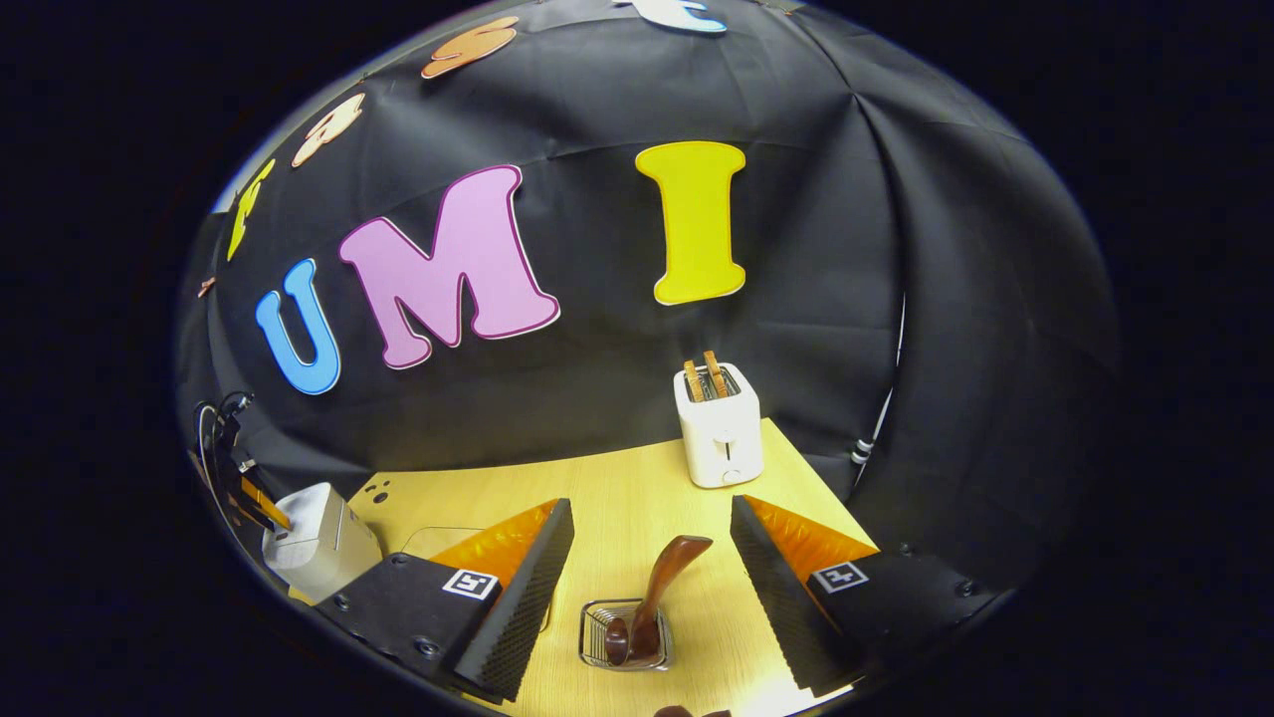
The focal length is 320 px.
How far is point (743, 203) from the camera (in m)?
0.442
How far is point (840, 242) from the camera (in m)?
0.447
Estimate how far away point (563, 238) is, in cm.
43.6
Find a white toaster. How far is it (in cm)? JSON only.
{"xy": [719, 419], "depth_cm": 44.7}
